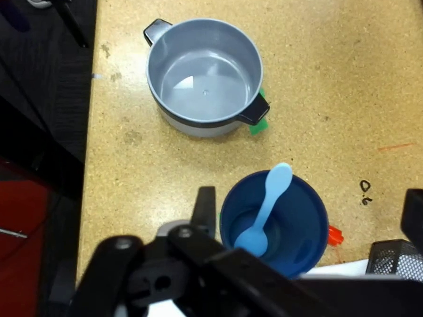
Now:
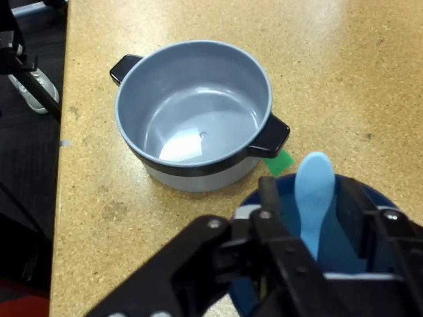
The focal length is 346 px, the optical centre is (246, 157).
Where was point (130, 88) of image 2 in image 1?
[158, 48]
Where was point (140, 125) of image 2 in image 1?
[159, 74]
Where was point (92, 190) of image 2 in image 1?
[117, 118]
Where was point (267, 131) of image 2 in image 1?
[253, 105]
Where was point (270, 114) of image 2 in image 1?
[259, 91]
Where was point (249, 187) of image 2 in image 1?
[233, 139]
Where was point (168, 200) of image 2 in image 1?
[172, 137]
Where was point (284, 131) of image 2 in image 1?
[266, 108]
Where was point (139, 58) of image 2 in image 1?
[169, 24]
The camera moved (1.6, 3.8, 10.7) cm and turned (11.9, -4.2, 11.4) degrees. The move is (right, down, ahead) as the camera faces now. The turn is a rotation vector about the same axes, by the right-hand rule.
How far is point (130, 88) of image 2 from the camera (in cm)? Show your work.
Same point in image 1: (158, 48)
Lens distortion: small
Without the rotation = (158, 48) rotated by (-11.9, 4.2, -11.4) degrees = (175, 140)
Parallax in y = 140 - 88 = 52 px
Pixels from centre = 140 - 157 = -17 px
Depth = (focal length * move down - pixels from centre * move ahead) / parallax = (346 * 3.8 - (-17) * 10.7) / 52 = (1314.8 - (-181.9)) / 52 = 1496.7 / 52 = 28.8 cm
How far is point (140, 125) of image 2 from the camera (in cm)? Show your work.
Same point in image 1: (159, 74)
Lens distortion: small
Without the rotation = (159, 74) rotated by (-11.9, 4.2, -11.4) degrees = (180, 163)
Parallax in x = 180 - 140 = 40 px
Pixels from centre = 180 - 246 = -66 px
Depth = (focal length * move right - pixels from centre * move ahead) / parallax = (346 * 1.6 - (-66) * 10.7) / 40 = (553.6 - (-706.2)) / 40 = 1259.8 / 40 = 31.5 cm
